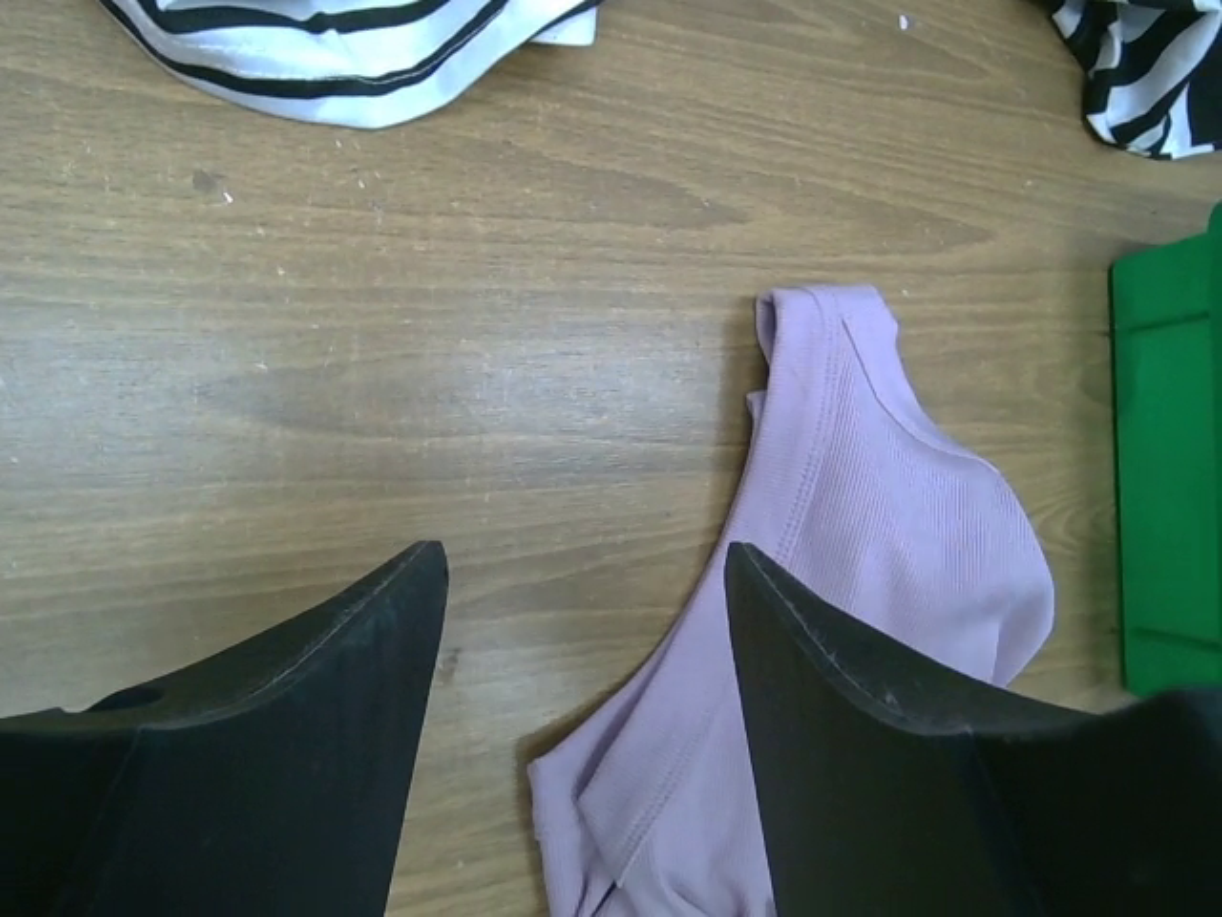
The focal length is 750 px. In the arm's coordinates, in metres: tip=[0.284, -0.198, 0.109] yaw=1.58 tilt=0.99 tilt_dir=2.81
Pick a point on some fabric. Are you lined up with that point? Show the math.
Fabric: at (902, 526)
Going straight down, the gripper lands at: (462, 538)
Offset right in the picture ≈ 0.159 m
Offset up in the picture ≈ 0.001 m
Picture right, in the arm's axes = (cos(yaw), sin(yaw)) = (cos(1.58), sin(1.58)) = (-0.009, 1.000)
Picture up, in the arm's axes = (-sin(yaw), cos(yaw)) = (-1.000, -0.009)
Move = offset right × picture right + offset up × picture up = 0.159 × (-0.009, 1.000) + 0.001 × (-1.000, -0.009) = (-0.002, 0.159) m
New position = tip + move = (0.284, -0.198) + (-0.002, 0.159) = (0.282, -0.039) m
Distance to move = √((-0.002)² + 0.159²) = 0.159 m
Lined up (within 0.02 m)? 0.159 ≥ 0.02, so no
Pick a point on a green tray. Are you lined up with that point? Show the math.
Green tray: at (1165, 287)
Going straight down, the gripper lands at: (462, 538)
Offset right in the picture ≈ 0.318 m
Offset up in the picture ≈ 0.107 m
Picture right, in the arm's axes = (cos(yaw), sin(yaw)) = (cos(1.58), sin(1.58)) = (-0.009, 1.000)
Picture up, in the arm's axes = (-sin(yaw), cos(yaw)) = (-1.000, -0.009)
Move = offset right × picture right + offset up × picture up = 0.318 × (-0.009, 1.000) + 0.107 × (-1.000, -0.009) = (-0.110, 0.317) m
New position = tip + move = (0.284, -0.198) + (-0.110, 0.317) = (0.174, 0.119) m
Distance to move = √((-0.110)² + 0.317²) = 0.336 m
Lined up (within 0.02 m)? 0.336 ≥ 0.02, so no
